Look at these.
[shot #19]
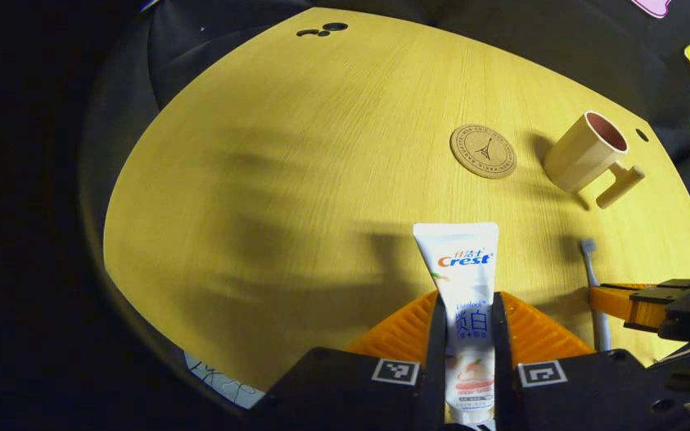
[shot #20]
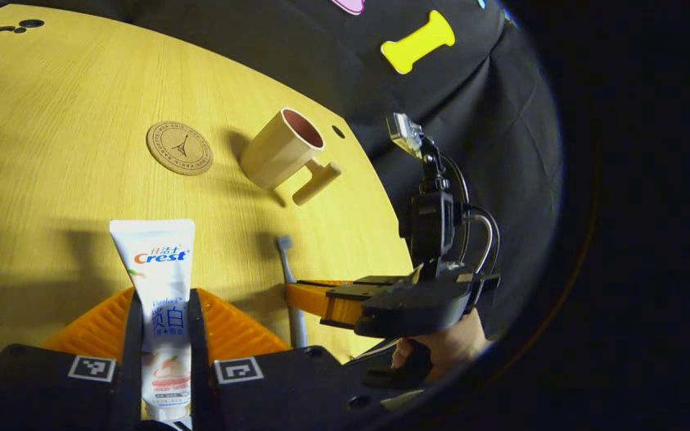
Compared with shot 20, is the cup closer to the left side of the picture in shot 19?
no
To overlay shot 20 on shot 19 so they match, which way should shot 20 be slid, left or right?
right
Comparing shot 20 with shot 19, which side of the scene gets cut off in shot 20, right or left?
left
